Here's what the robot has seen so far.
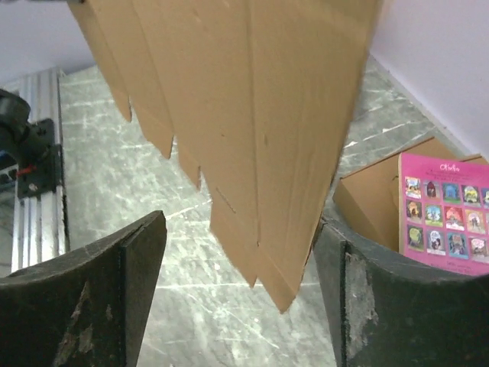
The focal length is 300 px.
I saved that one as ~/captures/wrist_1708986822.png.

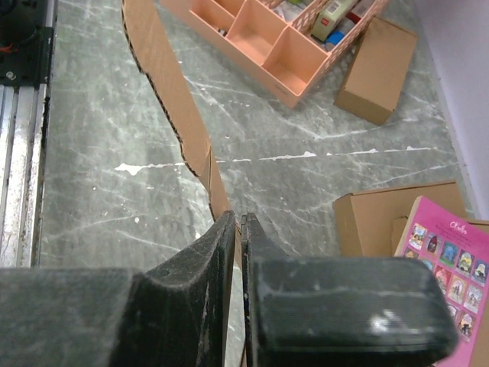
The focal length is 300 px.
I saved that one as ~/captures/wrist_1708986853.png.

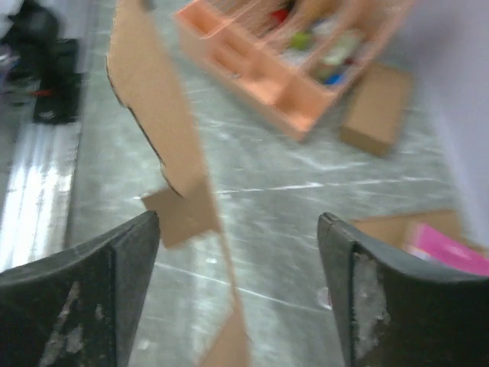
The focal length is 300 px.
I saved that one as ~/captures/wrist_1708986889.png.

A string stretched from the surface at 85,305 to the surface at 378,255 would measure 85 mm.
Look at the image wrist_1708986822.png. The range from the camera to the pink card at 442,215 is 378 mm.
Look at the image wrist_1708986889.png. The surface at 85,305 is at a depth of 83 mm.
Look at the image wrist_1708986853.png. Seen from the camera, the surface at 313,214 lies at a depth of 489 mm.
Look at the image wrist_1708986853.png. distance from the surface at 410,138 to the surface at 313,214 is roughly 240 mm
